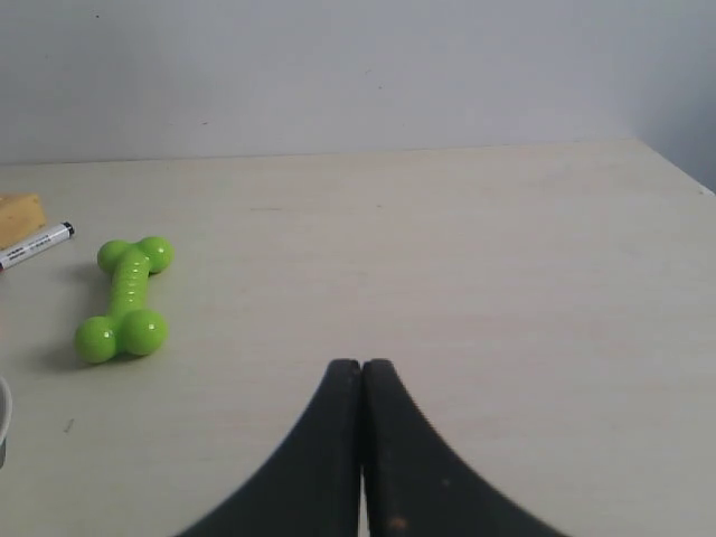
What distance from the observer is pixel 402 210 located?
21.74 inches

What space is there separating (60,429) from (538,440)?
279 mm

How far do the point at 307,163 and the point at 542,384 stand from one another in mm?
394

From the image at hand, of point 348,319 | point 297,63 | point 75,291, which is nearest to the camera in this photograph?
point 348,319

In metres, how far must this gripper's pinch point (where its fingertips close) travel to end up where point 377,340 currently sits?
0.272

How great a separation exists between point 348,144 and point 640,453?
0.467m

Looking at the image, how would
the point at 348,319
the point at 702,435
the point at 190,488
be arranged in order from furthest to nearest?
1. the point at 348,319
2. the point at 702,435
3. the point at 190,488

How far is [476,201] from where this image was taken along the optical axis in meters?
0.566

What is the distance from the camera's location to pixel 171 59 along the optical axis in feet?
1.983

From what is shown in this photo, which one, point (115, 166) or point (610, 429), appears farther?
point (115, 166)

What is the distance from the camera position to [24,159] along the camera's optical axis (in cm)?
66.1

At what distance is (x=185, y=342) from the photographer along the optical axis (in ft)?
1.286

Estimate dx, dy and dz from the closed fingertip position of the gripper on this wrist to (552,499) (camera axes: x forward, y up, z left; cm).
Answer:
(16.6, -9.6, -9.9)

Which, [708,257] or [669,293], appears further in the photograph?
[708,257]

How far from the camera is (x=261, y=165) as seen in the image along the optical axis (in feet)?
2.133

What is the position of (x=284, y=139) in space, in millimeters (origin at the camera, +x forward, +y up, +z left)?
(664, 130, 86)

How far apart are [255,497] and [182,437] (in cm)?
27.9

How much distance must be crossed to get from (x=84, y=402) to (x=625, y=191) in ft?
1.742

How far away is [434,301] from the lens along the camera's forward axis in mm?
428

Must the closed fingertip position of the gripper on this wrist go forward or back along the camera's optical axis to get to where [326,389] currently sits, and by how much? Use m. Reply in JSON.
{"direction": "back", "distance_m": 0.020}

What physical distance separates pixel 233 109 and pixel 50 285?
28.8cm

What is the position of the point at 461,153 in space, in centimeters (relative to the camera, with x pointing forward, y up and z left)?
(67.2, 11.4, -12.8)

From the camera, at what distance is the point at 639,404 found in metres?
0.339

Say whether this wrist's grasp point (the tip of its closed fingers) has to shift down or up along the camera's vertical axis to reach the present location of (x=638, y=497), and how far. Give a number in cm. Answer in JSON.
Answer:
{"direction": "down", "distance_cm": 9.5}

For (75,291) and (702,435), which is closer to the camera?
(702,435)

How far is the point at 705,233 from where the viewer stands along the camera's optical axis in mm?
509

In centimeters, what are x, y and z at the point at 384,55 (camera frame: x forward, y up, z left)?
(61.5, 21.3, -3.1)
